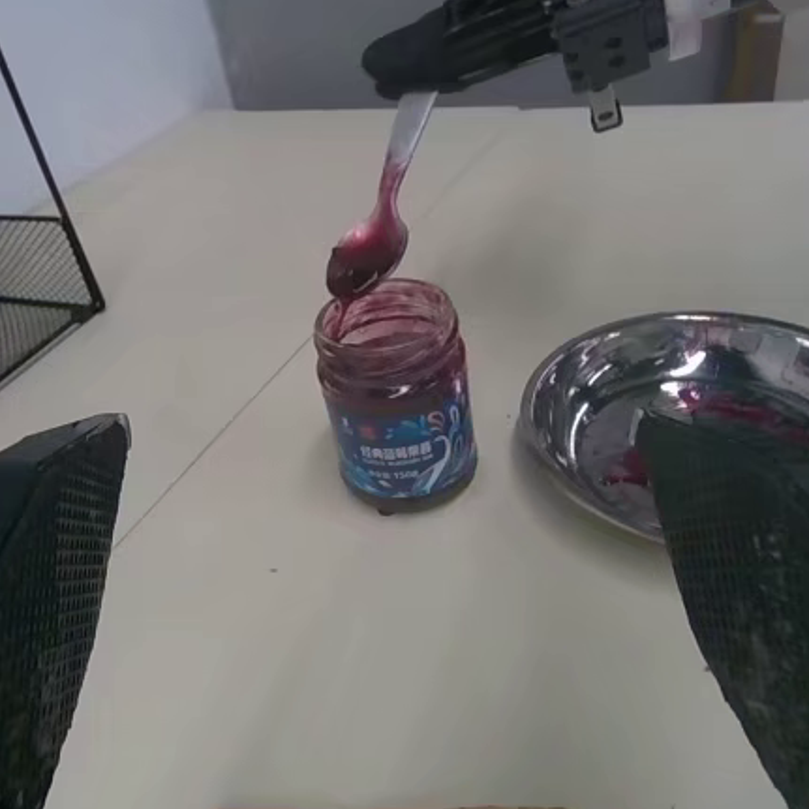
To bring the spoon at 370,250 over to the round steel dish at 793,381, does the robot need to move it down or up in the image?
Down
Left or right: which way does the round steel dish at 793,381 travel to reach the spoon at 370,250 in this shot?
Left
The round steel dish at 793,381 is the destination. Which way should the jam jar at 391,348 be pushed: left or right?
Right
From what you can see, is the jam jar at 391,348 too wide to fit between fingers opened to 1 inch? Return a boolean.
True
